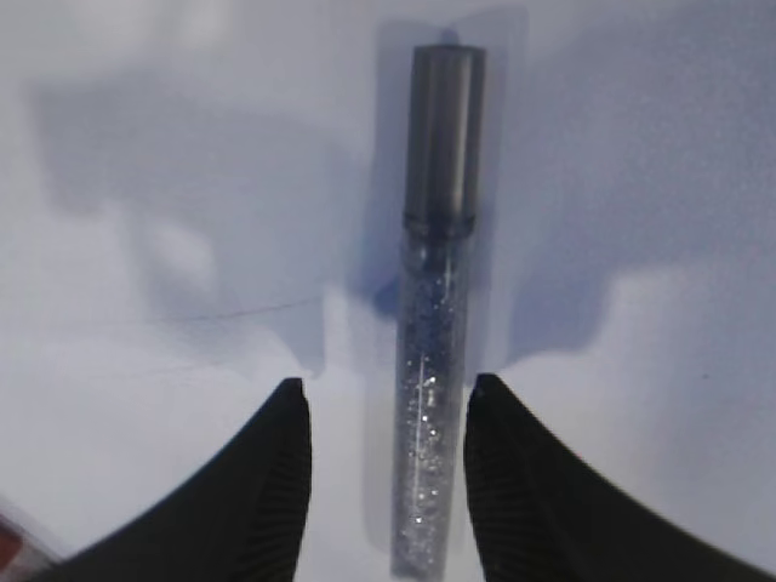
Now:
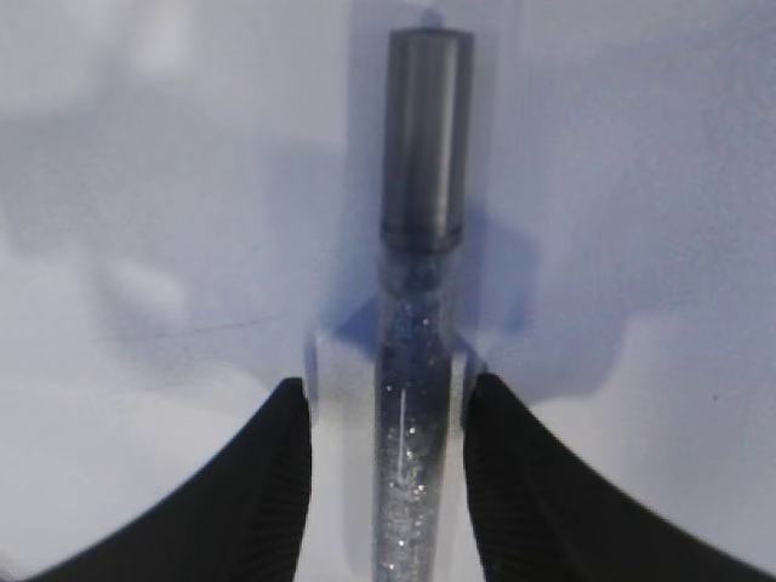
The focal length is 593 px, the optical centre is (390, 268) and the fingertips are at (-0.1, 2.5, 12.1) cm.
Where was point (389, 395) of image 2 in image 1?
[410, 369]
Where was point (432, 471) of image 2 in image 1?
[447, 442]
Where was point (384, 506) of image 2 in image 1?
[404, 475]
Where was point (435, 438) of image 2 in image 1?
[451, 410]
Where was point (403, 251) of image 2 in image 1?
[423, 238]
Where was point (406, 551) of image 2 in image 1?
[423, 519]
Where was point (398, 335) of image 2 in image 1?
[418, 313]
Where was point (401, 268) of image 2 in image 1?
[422, 252]
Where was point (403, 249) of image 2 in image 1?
[423, 236]
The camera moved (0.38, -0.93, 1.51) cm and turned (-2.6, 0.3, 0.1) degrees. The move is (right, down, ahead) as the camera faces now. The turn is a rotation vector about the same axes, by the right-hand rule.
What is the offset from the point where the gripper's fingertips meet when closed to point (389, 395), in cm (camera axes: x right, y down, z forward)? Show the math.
Match in image 1: (410, 369)
Lens distortion: small
With the camera's turn undone = (410, 369) rotated by (2.6, -0.3, -0.1) degrees = (407, 341)
Parallax in y = 341 - 395 = -54 px
Pixels from centre = 341 - 268 = 73 px
Depth = (focal length · move down - pixels from centre · move ahead) / parallax = (593 · (-0.93) - 73 · 1.51) / (-54) = (-551.49 - 110.23) / (-54) = -661.72 / (-54) = 12.3 cm
Right of the camera = (x - centre x) · depth / focal length = (389 - 390) · 12.3 / 593 = 0.0 cm
Down from the camera = (y - centre y) · depth / focal length = (395 - 268) · 12.3 / 593 = 2.6 cm
Offset = (right, down, depth) - fingertips = (0.0, 2.6, 12.3) - (-0.1, 2.5, 12.1) = (0.1, 0.1, 0.2) cm
Between the fingers? yes
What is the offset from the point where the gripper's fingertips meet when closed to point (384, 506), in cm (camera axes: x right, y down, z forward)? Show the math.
Match in image 1: (404, 475)
Lens distortion: small
With the camera's turn undone = (404, 475) rotated by (2.6, -0.3, -0.1) degrees = (401, 445)
Parallax in y = 445 - 506 = -61 px
Pixels from centre = 445 - 268 = 177 px
Depth = (focal length · move down - pixels from centre · move ahead) / parallax = (593 · (-0.93) - 177 · 1.51) / (-61) = (-551.49 - 267.27) / (-61) = -818.76 / (-61) = 13.4 cm
Right of the camera = (x - centre x) · depth / focal length = (384 - 390) · 13.4 / 593 = -0.1 cm
Down from the camera = (y - centre y) · depth / focal length = (506 - 268) · 13.4 / 593 = 5.4 cm
Offset = (right, down, depth) - fingertips = (-0.1, 5.4, 13.4) - (-0.1, 2.5, 12.1) = (0.0, 2.9, 1.3) cm
Between the fingers? no
